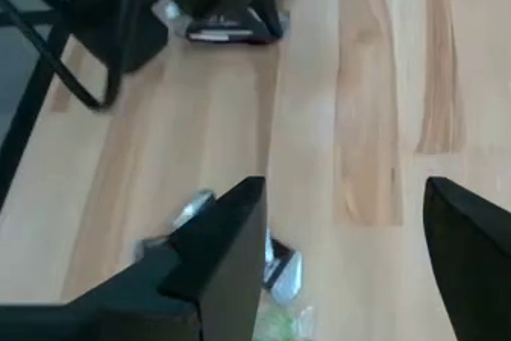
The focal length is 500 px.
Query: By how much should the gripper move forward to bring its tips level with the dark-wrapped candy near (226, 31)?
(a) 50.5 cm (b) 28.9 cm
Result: (b) 28.9 cm
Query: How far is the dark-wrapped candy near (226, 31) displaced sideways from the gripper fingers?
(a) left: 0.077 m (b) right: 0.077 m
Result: (a) left: 0.077 m
